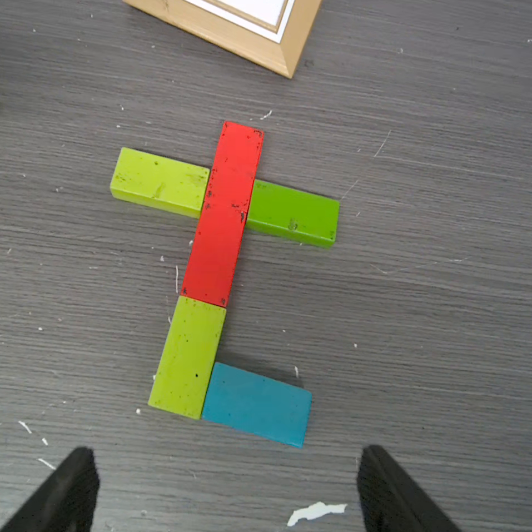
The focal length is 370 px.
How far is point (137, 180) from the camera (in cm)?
23.8
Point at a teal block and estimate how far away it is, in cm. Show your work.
Location: (263, 407)
Edges: (208, 389), (307, 420)
Span in pixels = sqrt((307 - 208)^2 + (420 - 389)^2) = 104 px
Real span ≈ 5.7 cm
Distance from the camera = focal length * real span / span in pixels = 370 * 5.7 / 104 = 20.3 cm
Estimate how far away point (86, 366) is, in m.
0.216
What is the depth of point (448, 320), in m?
0.243
